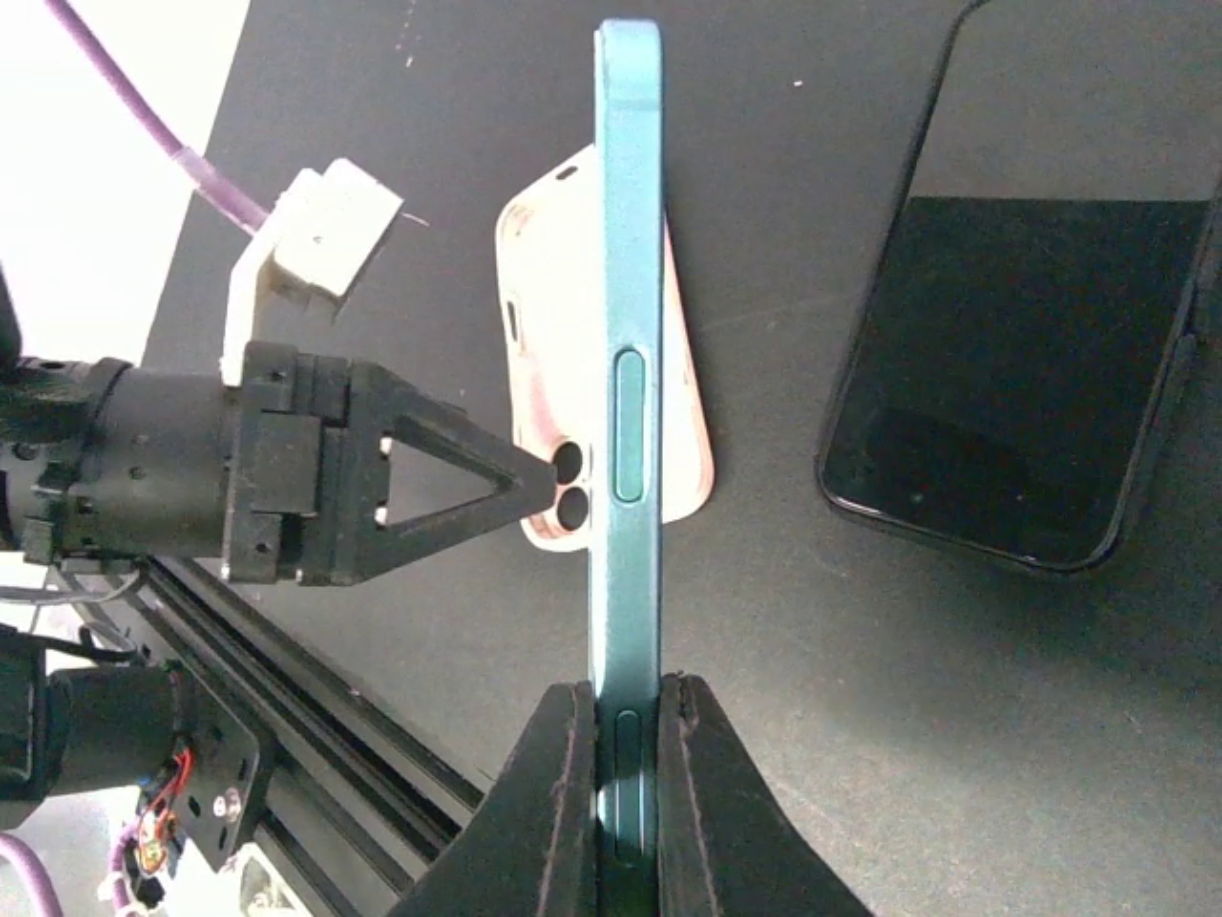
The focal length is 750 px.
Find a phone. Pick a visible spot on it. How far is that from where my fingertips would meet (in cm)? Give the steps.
Where the fingertips would meet: pixel (624, 721), depth ≈ 9.6 cm
Phone: pixel (1033, 319), depth ≈ 18.1 cm
Ahead = object depth - fingertip depth = 18.1 - 9.6 = 8.5 cm
Right of the fingertips ≈ 10.2 cm
Down from the fingertips ≈ -6.8 cm
Straight-line distance = √(ahead² + right² + down²) = √(8.5² + 10.2² + (-6.8)²) = 14.9 cm
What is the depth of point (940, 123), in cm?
21.3
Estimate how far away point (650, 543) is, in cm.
8.4
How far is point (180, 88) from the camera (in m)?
0.624
